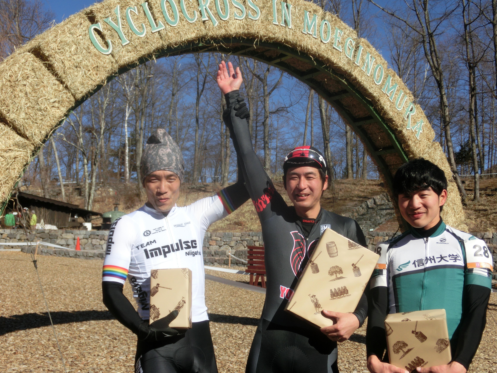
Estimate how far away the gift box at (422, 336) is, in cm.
237.3
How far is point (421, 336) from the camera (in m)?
2.307
